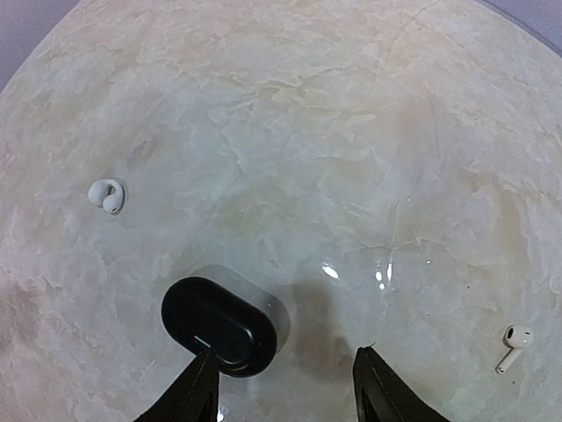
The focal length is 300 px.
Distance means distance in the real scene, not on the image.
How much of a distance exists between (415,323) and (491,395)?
3.01 inches

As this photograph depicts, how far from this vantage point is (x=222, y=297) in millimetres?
145

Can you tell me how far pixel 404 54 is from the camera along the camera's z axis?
7.70 inches

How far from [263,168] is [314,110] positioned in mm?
52

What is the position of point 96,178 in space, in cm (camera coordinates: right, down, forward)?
(-14.2, -2.3, 19.7)

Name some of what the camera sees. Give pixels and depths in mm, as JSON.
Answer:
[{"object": "hooked bud", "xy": [110, 196], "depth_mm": 186}, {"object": "stemmed bud", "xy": [514, 345], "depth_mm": 130}]

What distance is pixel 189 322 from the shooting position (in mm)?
142

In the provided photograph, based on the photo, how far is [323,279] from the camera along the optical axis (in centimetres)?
16.1

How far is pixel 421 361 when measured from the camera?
0.464 ft

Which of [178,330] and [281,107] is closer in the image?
[178,330]

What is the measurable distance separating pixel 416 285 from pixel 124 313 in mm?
180

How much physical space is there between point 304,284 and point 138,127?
0.17 meters

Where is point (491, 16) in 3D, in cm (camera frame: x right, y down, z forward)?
(20.6, -19.0, 20.1)

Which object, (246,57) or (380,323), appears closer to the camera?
(380,323)

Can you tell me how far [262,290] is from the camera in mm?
163

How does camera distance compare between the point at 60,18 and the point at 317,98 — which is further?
the point at 60,18

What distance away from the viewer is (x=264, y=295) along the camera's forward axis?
16.2 cm

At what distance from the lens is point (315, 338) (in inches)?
6.01
